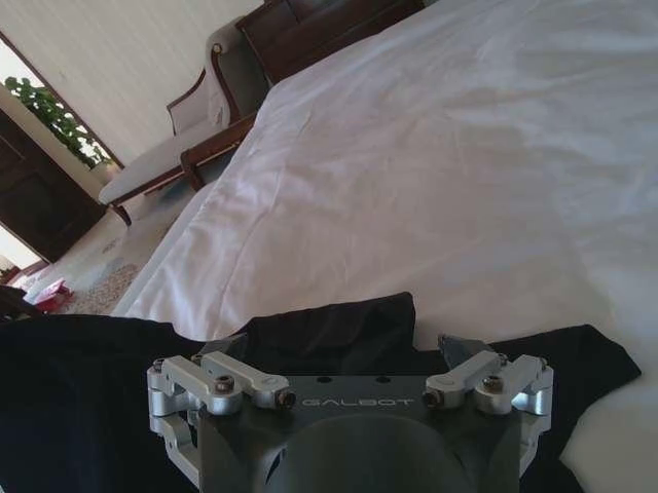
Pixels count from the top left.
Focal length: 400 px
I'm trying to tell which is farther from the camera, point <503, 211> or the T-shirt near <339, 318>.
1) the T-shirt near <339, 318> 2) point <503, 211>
2
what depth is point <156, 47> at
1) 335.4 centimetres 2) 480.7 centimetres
1
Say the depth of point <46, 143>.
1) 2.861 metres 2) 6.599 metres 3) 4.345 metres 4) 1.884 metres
3
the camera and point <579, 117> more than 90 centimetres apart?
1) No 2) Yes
1
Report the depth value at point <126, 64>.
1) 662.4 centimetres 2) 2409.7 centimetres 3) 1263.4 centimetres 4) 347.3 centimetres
4
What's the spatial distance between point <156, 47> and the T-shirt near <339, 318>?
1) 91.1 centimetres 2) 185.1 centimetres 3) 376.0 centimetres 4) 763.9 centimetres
3
